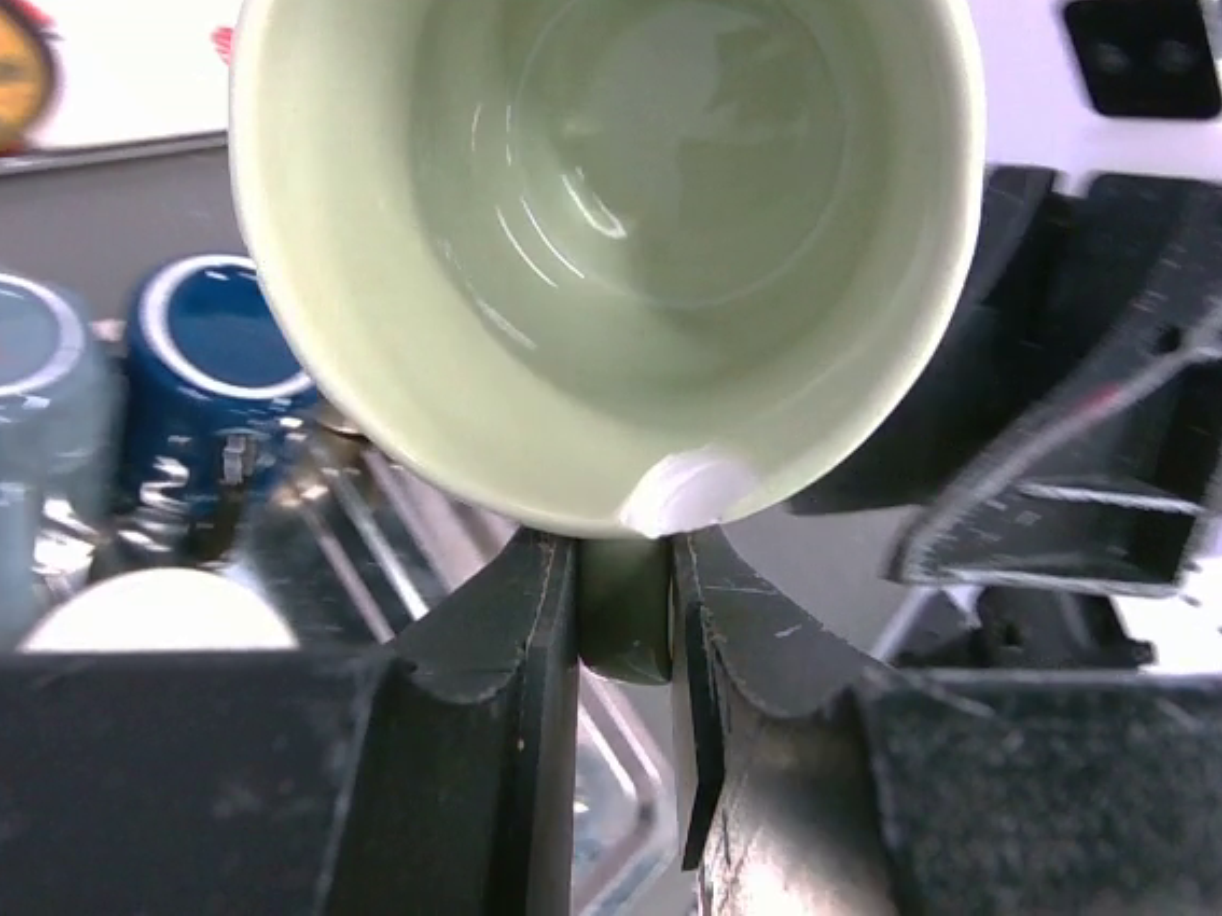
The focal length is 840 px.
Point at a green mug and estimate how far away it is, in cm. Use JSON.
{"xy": [606, 162], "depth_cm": 15.0}
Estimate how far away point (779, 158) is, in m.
0.143
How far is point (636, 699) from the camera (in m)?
0.442
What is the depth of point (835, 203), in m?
0.136
